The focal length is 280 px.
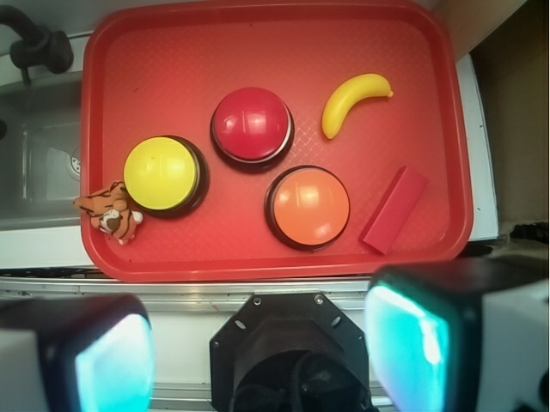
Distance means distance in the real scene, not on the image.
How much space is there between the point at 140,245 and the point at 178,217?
50 mm

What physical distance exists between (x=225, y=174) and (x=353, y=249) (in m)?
0.158

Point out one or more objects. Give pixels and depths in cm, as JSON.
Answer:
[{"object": "red button", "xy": [253, 126], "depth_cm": 27.8}, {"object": "plush tiger", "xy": [112, 213], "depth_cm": 28.8}, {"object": "yellow button", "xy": [161, 173], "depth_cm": 27.6}, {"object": "orange button", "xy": [308, 204], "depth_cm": 27.5}, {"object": "red block", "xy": [394, 209], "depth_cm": 29.3}, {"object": "red tray", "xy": [172, 51], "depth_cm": 31.3}]

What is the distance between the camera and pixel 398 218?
0.960 ft

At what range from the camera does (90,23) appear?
1.034ft

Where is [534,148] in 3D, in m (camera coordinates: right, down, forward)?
(0.290, -0.065, 0.271)

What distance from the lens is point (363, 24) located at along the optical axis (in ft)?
1.038

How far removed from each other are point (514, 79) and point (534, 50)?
0.038 metres

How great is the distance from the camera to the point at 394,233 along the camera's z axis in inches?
11.50

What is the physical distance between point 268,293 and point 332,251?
7.9cm

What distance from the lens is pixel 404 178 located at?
293 mm

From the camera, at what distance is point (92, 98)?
0.992ft

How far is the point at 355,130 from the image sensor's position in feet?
1.006

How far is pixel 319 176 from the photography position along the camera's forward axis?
279 mm

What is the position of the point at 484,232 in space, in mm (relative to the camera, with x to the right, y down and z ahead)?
(254, 25, 307)
